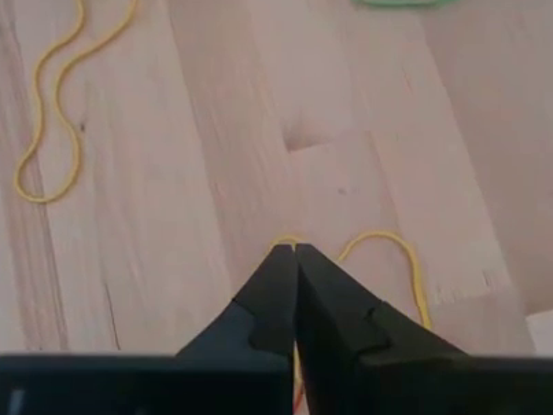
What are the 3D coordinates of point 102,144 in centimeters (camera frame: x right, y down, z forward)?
(-10.0, -3.6, 24.9)

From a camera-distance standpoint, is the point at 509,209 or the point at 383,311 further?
the point at 509,209

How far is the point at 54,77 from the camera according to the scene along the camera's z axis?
25.6cm

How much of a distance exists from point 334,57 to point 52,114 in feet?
0.549

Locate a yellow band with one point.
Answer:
(386, 252)

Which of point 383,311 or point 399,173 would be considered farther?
point 399,173

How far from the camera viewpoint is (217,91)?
255mm

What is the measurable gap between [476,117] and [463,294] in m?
0.097

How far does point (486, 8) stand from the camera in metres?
0.263

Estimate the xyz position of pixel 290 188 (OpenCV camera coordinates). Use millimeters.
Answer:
(7, -10, 246)

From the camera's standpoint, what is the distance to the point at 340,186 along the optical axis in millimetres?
246

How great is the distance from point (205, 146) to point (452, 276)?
0.489 ft

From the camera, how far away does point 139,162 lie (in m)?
0.248

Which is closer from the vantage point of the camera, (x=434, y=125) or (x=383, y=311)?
(x=383, y=311)

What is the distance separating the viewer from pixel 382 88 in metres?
0.255

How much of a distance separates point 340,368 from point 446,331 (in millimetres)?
189

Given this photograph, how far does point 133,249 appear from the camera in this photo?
0.240m

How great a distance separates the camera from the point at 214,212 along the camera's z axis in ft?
0.800
